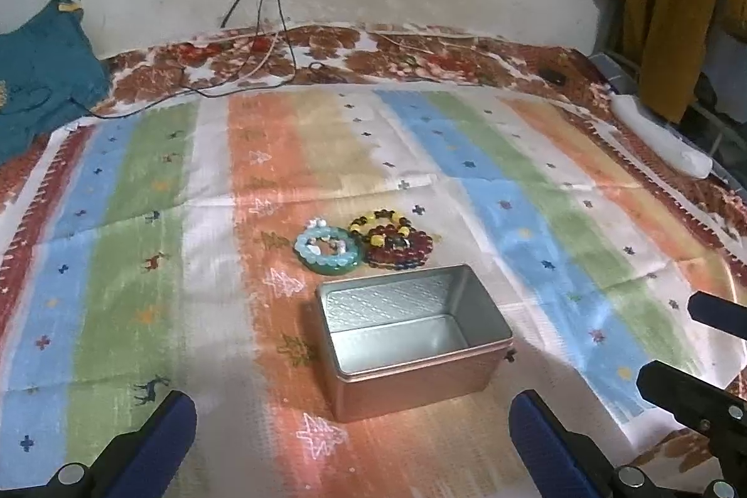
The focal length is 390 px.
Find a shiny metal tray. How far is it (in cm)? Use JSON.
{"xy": [410, 340], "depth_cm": 35.2}
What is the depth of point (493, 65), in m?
0.949
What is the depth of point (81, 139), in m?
0.580
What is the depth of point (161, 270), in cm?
38.3
